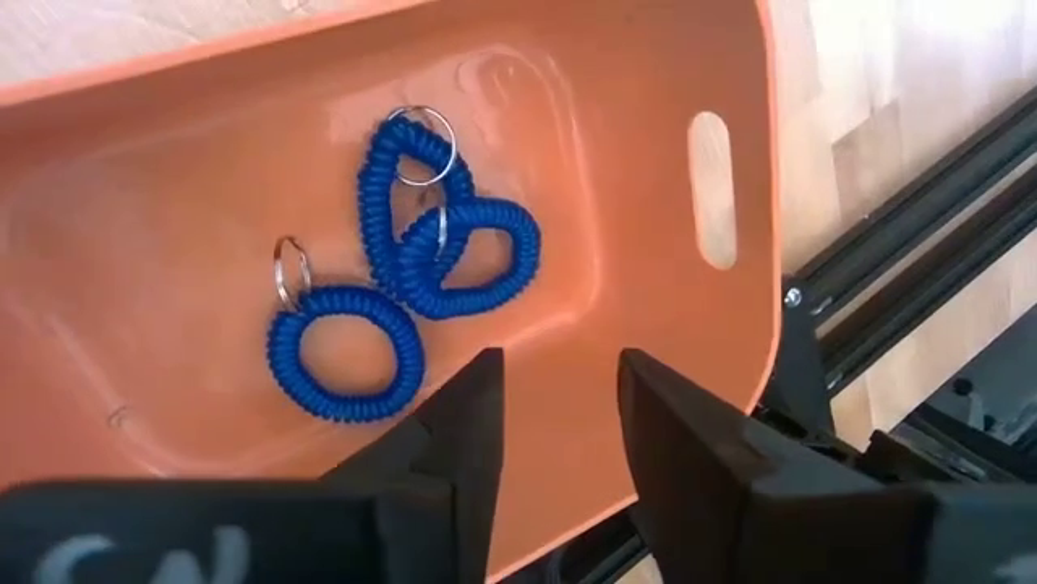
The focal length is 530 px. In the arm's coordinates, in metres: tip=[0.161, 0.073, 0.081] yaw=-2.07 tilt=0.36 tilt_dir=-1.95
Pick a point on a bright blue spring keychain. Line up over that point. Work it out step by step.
Bright blue spring keychain: at (412, 261)
Going straight down, the gripper lands at: (459, 269)
Offset right in the image: about -0.018 m
Offset up in the image: about 0.007 m
Image right, in the arm's axes = (cos(yaw), sin(yaw)) = (cos(-2.07), sin(-2.07)) = (-0.479, -0.878)
Image up, in the arm's axes = (-sin(yaw), cos(yaw)) = (0.878, -0.479)
Move = offset right * image right + offset up * image up = -0.018 * (-0.479, -0.878) + 0.007 * (0.878, -0.479) = (0.015, 0.012) m
New position = tip + move = (0.161, 0.073) + (0.015, 0.012) = (0.176, 0.085) m
Distance to move = sqrt(0.015^2 + 0.012^2) = 0.019 m
Lined up to begin with (within 0.02 m)? 0.019 < 0.02, so yes
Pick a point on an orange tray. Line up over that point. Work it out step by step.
Orange tray: at (182, 153)
Going straight down, the gripper lands at: (459, 269)
Offset right in the image: about -0.079 m
Offset up in the image: about 0.042 m
Image right, in the arm's axes = (cos(yaw), sin(yaw)) = (cos(-2.07), sin(-2.07)) = (-0.479, -0.878)
Image up, in the arm's axes = (-sin(yaw), cos(yaw)) = (0.878, -0.479)
Move = offset right * image right + offset up * image up = -0.079 * (-0.479, -0.878) + 0.042 * (0.878, -0.479) = (0.075, 0.049) m
New position = tip + move = (0.161, 0.073) + (0.075, 0.049) = (0.236, 0.122) m
Distance to move = sqrt(0.075^2 + 0.049^2) = 0.090 m
Lined up to begin with (within 0.02 m)? 0.090 >= 0.02, so no
